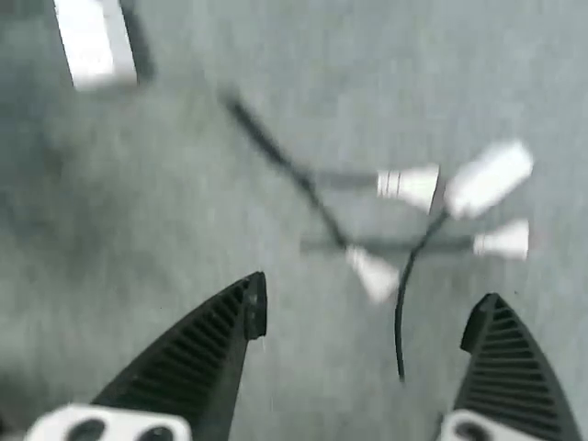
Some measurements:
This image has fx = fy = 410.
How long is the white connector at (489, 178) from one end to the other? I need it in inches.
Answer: 2.8 inches
